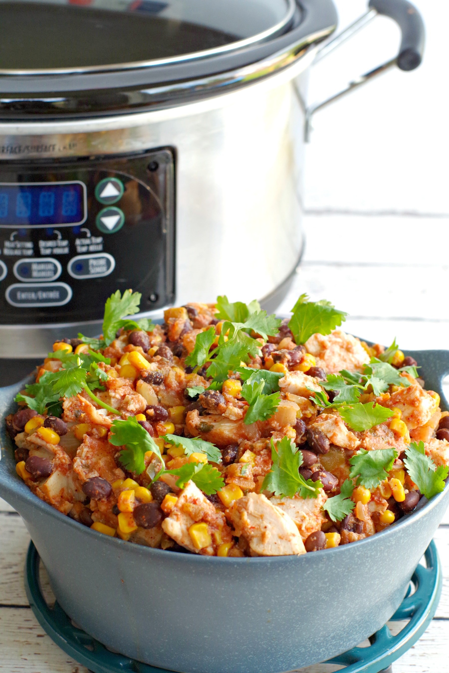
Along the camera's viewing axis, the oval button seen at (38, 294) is sixty-six centimetres out.
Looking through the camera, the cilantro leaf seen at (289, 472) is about forty-nine centimetres away.
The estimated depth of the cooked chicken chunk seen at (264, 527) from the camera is forty-seven centimetres.
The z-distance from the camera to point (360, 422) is fifty-two centimetres.
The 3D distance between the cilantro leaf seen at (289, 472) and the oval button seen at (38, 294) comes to twenty-three centimetres.
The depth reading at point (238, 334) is fifty-six centimetres.
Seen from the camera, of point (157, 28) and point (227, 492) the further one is point (157, 28).
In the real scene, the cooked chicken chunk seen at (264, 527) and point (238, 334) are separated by twelve centimetres, point to point.
